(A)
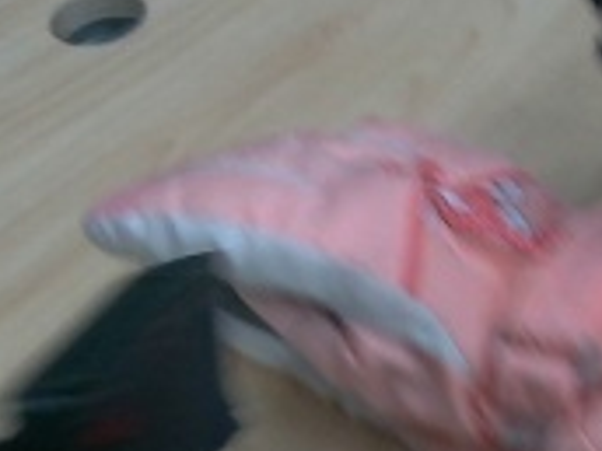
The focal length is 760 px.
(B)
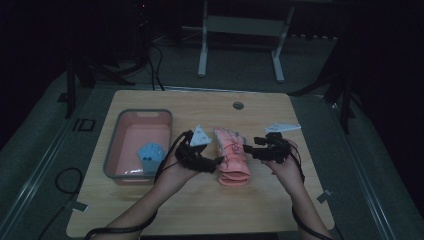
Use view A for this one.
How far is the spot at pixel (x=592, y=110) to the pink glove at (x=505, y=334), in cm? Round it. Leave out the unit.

20

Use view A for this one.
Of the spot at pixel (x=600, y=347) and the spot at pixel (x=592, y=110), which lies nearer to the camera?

spot at pixel (x=600, y=347)

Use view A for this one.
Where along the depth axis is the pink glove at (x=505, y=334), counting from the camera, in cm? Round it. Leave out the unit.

19

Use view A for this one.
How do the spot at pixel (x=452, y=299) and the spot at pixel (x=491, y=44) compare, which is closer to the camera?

spot at pixel (x=452, y=299)

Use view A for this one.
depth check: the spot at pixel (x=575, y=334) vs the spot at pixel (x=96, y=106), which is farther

spot at pixel (x=96, y=106)

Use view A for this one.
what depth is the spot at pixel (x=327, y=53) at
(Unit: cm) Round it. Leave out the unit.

39

